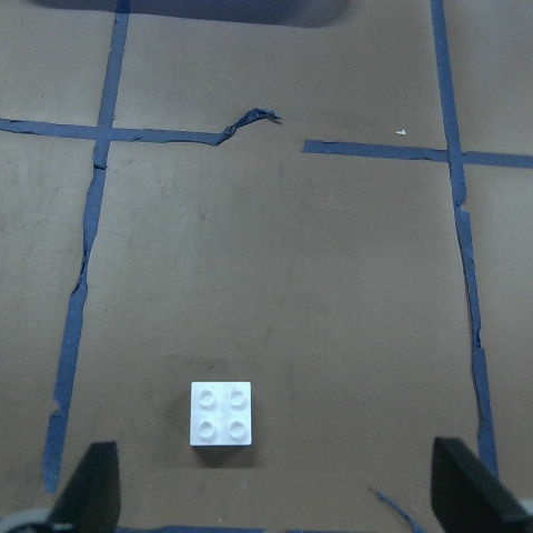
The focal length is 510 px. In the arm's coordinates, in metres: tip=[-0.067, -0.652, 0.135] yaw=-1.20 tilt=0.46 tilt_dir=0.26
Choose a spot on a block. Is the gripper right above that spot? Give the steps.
Block: at (221, 404)
Spot straight below the gripper: (247, 458)
Offset right in the picture: about -0.014 m
Offset up in the picture: about 0.026 m
Picture right, in the arm's axes = (cos(yaw), sin(yaw)) = (cos(-1.20), sin(-1.20)) = (0.362, -0.932)
Picture up, in the arm's axes = (-sin(yaw), cos(yaw)) = (0.932, 0.362)
Move = offset right * picture right + offset up * picture up = -0.014 * (0.362, -0.932) + 0.026 * (0.932, 0.362) = (0.019, 0.022) m
Target = tip + move = (-0.067, -0.652) + (0.019, 0.022) = (-0.048, -0.630) m
Length of the move = sqrt(0.019^2 + 0.022^2) = 0.029 m
Lined up (within 0.02 m)? 0.029 >= 0.02, so no
